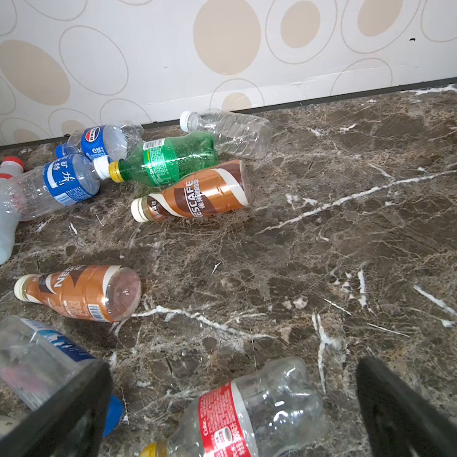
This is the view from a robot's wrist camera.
Operator: If the yellow cap near x=116, y=176 is pushed straight away from the red label near x=222, y=437, which way does the yellow cap near x=116, y=176 slide in the image, right or left?
Robot: Left.
Operator: A scan reads the image's pixels row by row starting from the bottom. Which does it reach first, the yellow cap near x=116, y=176 or the red label near x=222, y=437?
Robot: The red label.
Operator: If the robot grabbed at the view's centre and missed the yellow cap near x=116, y=176, on which side of the yellow cap near x=116, y=176 did that attempt land, right or left?
Robot: Right.
